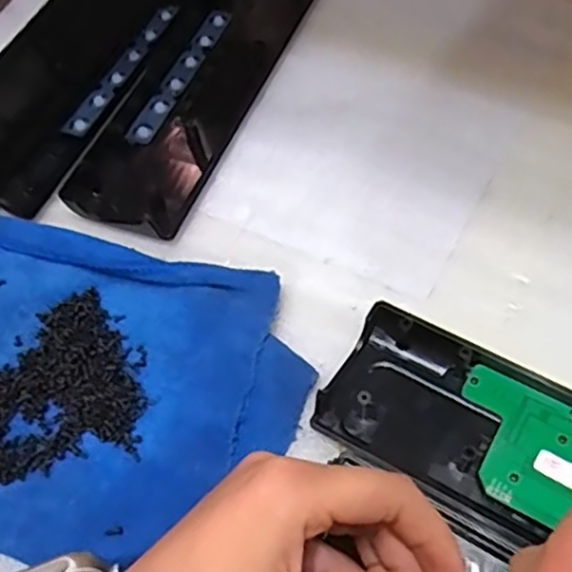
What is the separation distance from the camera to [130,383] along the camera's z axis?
338 mm

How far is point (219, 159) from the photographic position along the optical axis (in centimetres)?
40.9

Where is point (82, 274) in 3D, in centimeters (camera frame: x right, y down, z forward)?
(-10.5, -0.6, 36.6)

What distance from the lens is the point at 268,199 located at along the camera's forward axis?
0.394 meters

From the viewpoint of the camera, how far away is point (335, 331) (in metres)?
0.349

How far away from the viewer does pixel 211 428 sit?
32.0 centimetres

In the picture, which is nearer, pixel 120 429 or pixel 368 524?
pixel 368 524

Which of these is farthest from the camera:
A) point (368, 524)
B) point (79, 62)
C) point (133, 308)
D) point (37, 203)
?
point (79, 62)

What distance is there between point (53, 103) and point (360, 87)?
19.0cm

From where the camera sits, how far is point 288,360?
1.094 ft

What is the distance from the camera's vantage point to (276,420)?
0.323m

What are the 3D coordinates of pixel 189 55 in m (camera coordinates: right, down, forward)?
(-0.063, -0.150, 0.458)

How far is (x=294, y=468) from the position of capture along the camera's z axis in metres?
0.231

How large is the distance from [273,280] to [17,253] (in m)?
0.142

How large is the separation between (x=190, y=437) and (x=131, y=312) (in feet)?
0.257

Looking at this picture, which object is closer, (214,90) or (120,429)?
(120,429)

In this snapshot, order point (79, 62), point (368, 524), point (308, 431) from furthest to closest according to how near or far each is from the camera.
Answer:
point (79, 62), point (308, 431), point (368, 524)

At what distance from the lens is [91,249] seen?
365 mm

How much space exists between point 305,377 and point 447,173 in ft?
0.486

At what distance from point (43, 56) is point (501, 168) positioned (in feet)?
0.907

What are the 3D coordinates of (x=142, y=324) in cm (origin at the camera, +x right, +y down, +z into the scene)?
(-7.3, 2.0, 35.6)

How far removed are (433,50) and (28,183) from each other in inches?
10.27

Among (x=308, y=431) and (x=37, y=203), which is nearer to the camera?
(x=308, y=431)
